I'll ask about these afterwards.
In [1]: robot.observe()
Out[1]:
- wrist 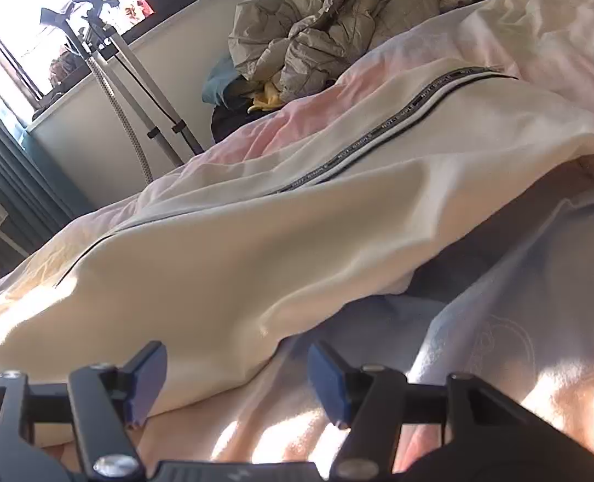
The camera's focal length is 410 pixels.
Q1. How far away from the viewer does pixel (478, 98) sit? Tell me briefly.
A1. Estimated at 350 mm.

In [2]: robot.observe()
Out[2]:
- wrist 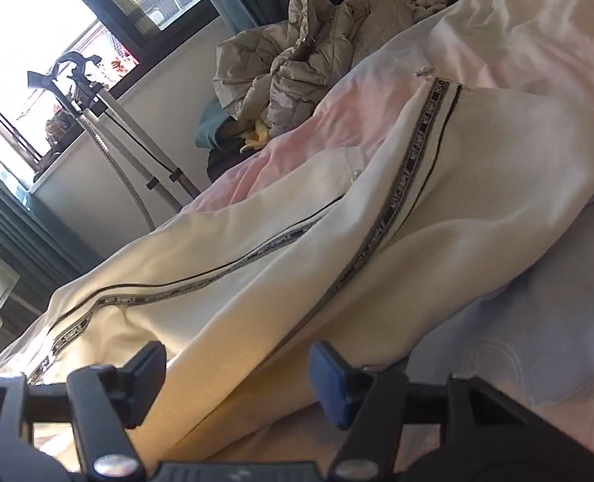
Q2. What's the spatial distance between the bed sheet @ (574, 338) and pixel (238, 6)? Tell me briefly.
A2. Somewhere around 1455 mm.

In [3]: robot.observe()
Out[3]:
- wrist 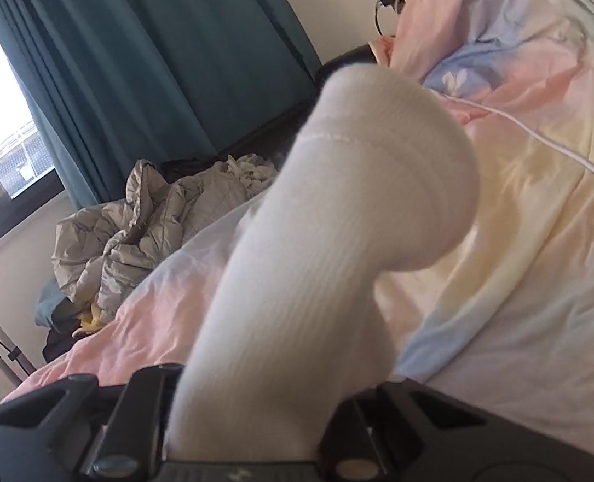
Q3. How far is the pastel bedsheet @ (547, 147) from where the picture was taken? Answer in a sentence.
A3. The camera is 376 mm from the pastel bedsheet @ (547, 147).

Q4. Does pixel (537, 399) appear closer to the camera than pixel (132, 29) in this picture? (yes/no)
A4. yes

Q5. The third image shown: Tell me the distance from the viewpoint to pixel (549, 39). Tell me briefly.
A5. Estimated at 533 mm.

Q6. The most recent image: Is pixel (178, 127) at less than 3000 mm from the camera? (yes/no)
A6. yes

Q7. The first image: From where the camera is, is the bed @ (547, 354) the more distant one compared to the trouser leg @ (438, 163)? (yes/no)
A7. no

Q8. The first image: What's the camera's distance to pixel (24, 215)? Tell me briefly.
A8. 1636 mm.

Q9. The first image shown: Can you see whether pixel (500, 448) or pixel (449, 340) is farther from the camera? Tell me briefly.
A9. Pixel (449, 340), by depth.

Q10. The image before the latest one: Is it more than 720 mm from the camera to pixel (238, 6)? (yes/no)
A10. yes

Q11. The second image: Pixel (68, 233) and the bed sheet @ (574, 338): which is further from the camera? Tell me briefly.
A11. Farther: pixel (68, 233)

